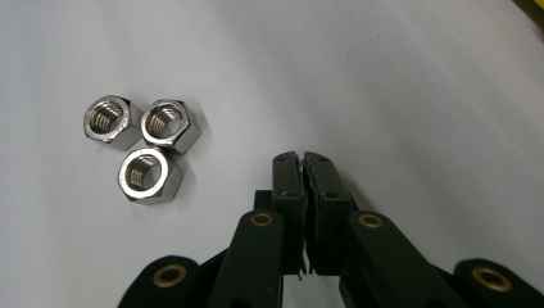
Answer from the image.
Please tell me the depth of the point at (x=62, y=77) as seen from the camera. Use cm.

14.3

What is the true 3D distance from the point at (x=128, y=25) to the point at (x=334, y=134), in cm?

12.5

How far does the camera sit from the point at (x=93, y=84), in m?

0.140

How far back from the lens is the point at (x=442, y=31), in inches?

5.0

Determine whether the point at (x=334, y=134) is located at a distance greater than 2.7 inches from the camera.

yep

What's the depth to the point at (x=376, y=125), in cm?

11.7

